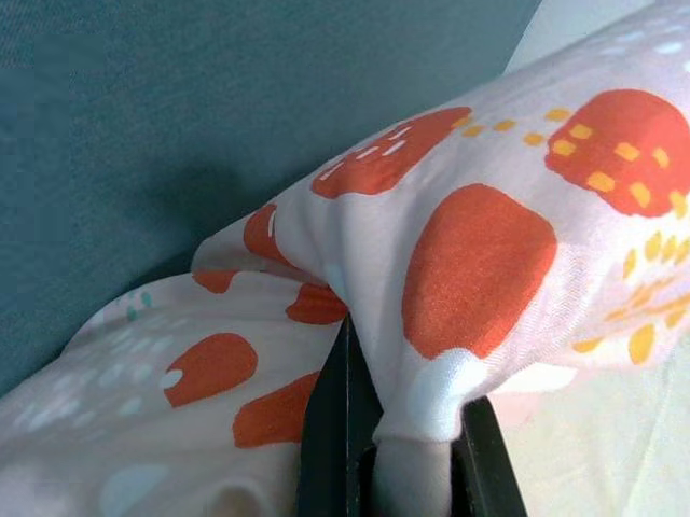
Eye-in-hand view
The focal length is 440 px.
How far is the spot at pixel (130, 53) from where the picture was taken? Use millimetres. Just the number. 217
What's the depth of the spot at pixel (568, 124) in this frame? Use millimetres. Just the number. 82
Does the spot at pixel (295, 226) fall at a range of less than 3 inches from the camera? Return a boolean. false
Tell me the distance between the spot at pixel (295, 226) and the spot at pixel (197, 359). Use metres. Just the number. 0.050
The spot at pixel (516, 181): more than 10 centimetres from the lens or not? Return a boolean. false
